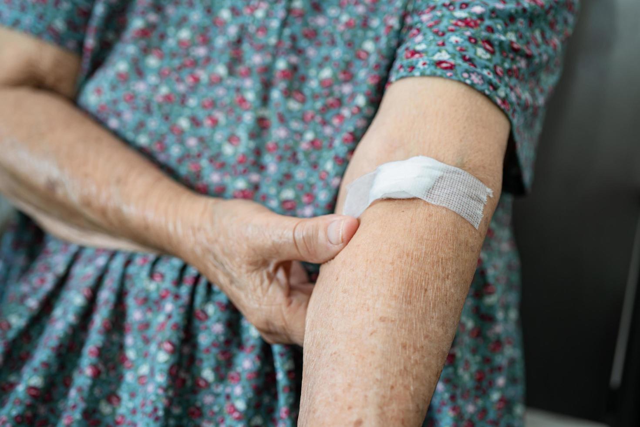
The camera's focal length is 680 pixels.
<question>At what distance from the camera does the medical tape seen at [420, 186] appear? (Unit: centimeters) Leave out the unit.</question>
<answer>39</answer>
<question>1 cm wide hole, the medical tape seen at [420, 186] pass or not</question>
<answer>No.</answer>
